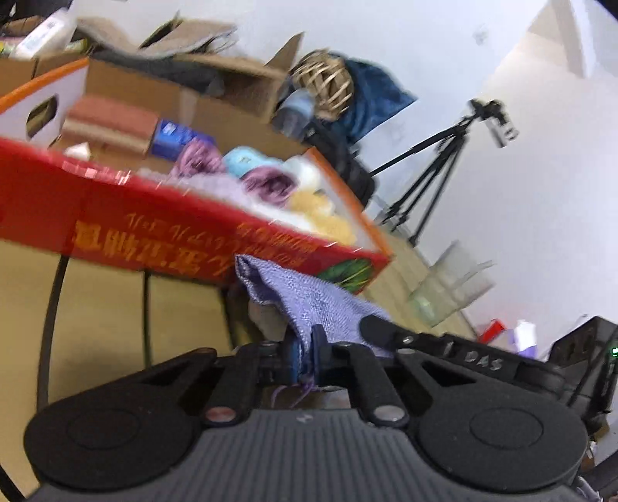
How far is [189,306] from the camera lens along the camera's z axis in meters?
0.17

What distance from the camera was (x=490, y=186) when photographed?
155.7cm

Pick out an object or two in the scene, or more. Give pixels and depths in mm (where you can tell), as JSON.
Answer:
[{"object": "lavender knitted cloth", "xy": [305, 297]}, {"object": "red cardboard box", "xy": [162, 232], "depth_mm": 144}, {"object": "tripod", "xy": [436, 170], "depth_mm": 967}]

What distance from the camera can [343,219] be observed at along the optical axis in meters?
0.27

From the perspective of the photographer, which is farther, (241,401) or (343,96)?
(343,96)

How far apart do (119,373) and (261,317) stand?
0.09m

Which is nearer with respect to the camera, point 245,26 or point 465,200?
point 245,26

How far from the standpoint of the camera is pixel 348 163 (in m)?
0.46

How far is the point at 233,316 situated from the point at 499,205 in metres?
1.90

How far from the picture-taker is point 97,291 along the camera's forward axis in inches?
5.27

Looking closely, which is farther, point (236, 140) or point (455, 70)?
point (455, 70)

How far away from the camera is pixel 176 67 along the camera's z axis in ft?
0.96

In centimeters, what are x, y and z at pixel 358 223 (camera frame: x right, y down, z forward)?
(5.2, -3.6, 28.2)

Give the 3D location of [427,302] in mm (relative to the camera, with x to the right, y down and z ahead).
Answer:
(164, 59, 362)

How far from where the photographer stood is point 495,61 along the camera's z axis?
3.047 ft

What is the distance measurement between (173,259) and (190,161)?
10.9 cm

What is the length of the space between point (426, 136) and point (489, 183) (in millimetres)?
750

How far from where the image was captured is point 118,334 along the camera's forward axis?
5.00 inches
